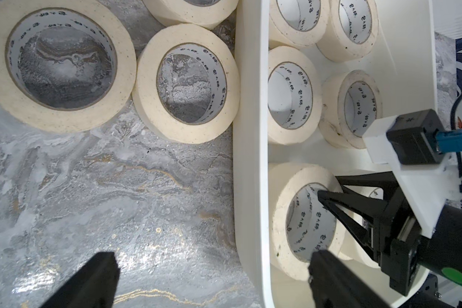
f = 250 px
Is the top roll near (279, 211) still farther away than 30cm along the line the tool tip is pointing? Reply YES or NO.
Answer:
NO
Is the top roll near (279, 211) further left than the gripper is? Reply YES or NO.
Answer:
NO
